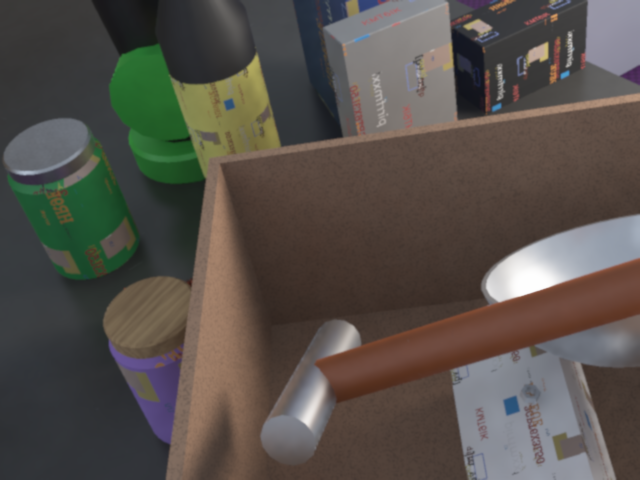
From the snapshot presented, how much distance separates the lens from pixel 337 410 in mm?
607

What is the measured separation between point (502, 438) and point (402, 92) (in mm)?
296

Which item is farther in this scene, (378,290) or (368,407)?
(378,290)

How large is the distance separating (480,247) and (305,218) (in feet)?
0.434

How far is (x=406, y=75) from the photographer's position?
2.148ft

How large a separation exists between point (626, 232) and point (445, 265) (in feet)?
0.460

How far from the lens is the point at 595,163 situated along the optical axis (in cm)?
57.1

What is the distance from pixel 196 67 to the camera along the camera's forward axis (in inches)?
26.46

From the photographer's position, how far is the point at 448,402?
59.6 centimetres

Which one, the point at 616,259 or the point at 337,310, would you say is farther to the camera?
the point at 337,310

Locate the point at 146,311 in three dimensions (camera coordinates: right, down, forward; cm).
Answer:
(-11.4, 4.7, 55.4)

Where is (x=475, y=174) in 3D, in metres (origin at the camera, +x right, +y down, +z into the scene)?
(0.106, -0.045, 0.576)

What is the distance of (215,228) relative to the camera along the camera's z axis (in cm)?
52.8

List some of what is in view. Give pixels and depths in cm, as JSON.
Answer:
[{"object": "box", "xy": [516, 48], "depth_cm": 80.6}, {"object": "nut", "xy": [531, 390], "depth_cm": 48.4}]

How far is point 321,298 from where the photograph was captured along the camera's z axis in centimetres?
65.8

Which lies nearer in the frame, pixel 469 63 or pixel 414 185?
pixel 414 185

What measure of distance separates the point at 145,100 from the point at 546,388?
469 millimetres

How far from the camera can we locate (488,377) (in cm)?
51.0
